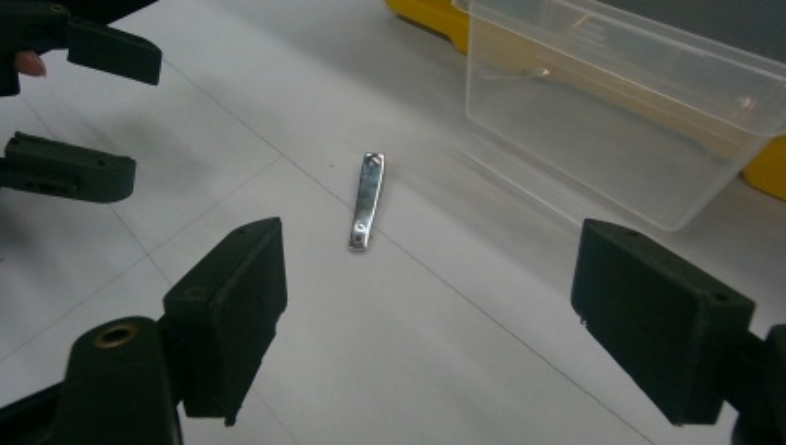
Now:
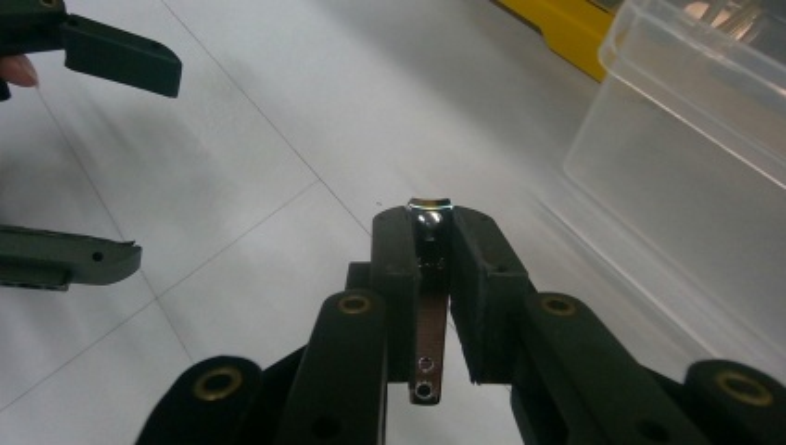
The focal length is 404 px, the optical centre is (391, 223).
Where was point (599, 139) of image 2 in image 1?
[482, 81]
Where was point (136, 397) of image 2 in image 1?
hidden
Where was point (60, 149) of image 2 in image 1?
hidden
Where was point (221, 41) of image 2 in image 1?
[196, 68]
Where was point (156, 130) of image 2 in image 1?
[143, 134]
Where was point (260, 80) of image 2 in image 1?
[230, 92]
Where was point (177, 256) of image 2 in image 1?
[164, 222]
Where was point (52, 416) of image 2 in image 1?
[55, 354]
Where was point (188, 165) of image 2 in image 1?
[171, 156]
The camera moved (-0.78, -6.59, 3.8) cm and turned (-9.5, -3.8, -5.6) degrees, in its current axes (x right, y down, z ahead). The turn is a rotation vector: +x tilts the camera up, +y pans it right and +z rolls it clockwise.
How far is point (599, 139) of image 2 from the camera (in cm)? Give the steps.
In image 1: (482, 81)
Lens distortion: small
Without the rotation = (482, 81) rotated by (9.5, 3.8, 5.6) degrees = (537, 9)
Shift in y = 9 - 139 = -130 px
Pixels from centre = 9 - 223 = -214 px
Depth = (focal length * move down - pixels from centre * move ahead) / shift = (404 * (-6.59) - (-214) * 3.8) / (-130) = (-2662.36 - (-813.2)) / (-130) = -1849.16 / (-130) = 14.2 cm
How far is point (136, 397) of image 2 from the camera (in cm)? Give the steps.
In image 1: hidden, so can't triangulate
Depth by eye: about 16.6 cm
